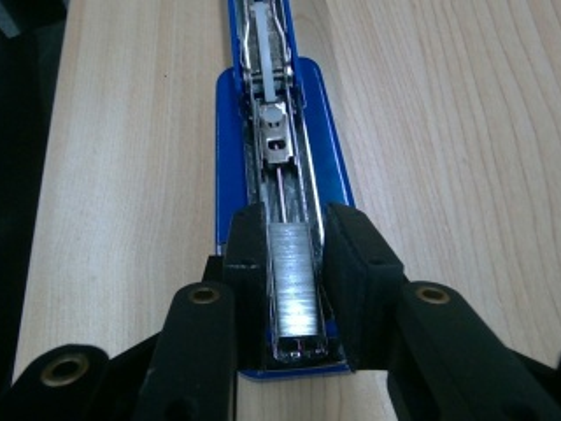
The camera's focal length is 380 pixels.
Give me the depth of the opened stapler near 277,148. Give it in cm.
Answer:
14.0
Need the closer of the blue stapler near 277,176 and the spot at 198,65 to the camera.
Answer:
blue stapler near 277,176
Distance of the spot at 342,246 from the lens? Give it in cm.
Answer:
8.4
